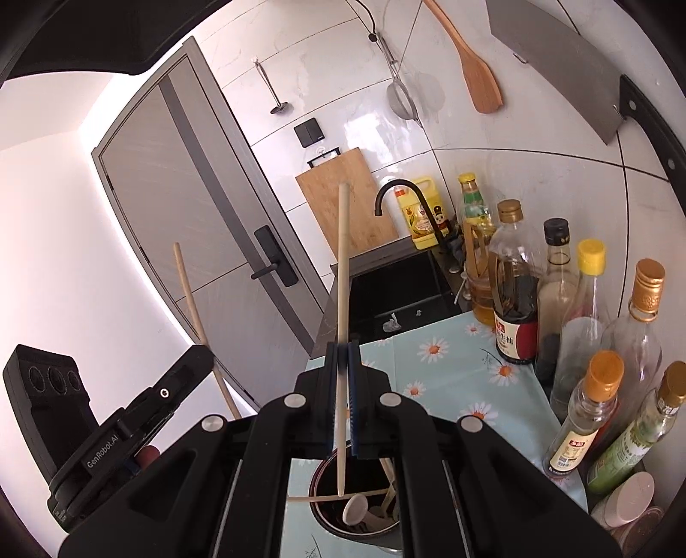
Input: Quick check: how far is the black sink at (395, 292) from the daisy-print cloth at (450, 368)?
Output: 22.3 inches.
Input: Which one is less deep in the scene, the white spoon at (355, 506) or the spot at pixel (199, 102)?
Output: The white spoon at (355, 506).
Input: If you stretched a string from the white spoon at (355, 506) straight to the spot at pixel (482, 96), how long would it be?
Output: 20.2 inches.
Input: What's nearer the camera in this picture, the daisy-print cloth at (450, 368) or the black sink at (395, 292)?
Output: The daisy-print cloth.
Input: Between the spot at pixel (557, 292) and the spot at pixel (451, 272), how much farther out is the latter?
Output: 18.5 inches.
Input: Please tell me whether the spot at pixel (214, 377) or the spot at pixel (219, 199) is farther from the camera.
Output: The spot at pixel (214, 377).
